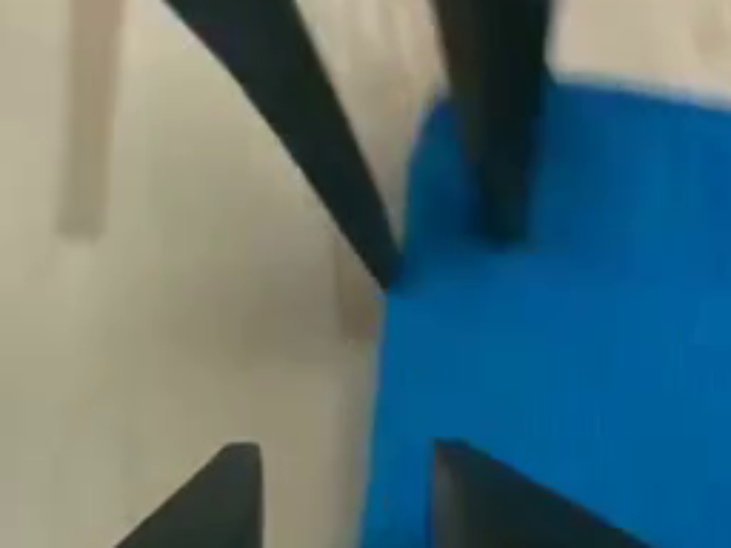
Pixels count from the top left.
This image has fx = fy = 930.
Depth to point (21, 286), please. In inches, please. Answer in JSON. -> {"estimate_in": 6.5}
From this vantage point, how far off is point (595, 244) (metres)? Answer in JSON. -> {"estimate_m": 0.175}
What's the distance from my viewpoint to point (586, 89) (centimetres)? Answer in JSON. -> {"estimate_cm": 20.4}
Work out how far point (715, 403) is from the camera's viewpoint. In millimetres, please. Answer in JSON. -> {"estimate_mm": 156}
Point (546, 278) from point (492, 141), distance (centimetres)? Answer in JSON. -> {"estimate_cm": 2.9}
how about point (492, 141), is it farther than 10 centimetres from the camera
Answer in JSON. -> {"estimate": true}
